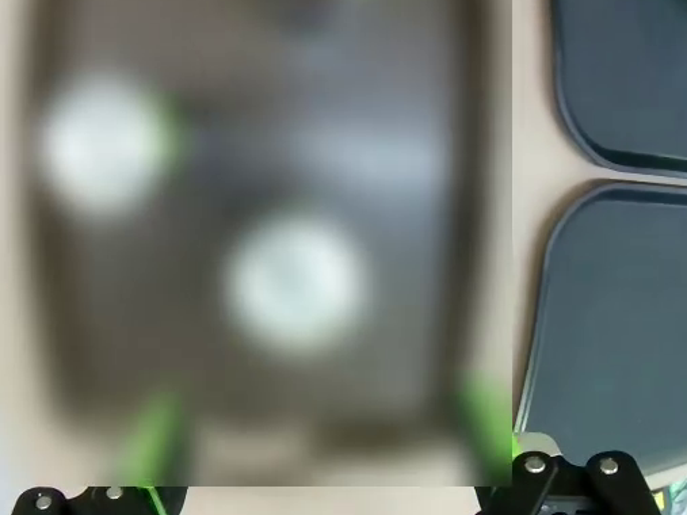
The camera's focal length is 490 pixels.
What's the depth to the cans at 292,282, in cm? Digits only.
30.6

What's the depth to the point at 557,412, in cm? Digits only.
35.4

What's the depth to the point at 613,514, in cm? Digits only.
7.6

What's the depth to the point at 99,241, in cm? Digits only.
28.8

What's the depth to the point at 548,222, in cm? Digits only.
31.5

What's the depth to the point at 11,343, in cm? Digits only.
30.1

